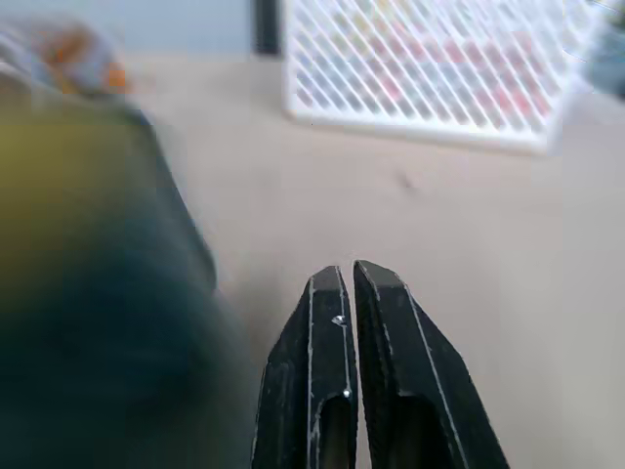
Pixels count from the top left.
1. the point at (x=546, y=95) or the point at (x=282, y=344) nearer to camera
point at (x=282, y=344)
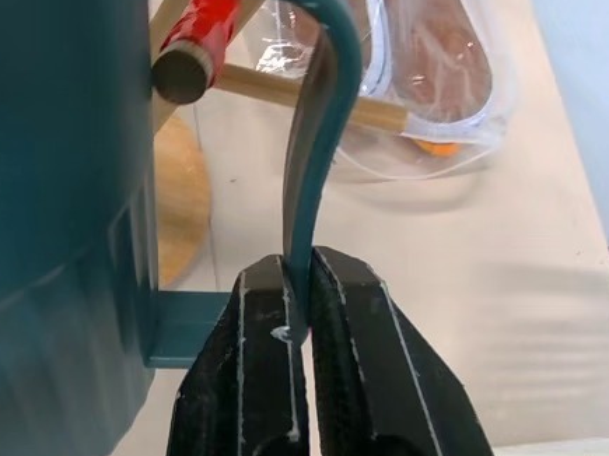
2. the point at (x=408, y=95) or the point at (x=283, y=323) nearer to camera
point at (x=283, y=323)
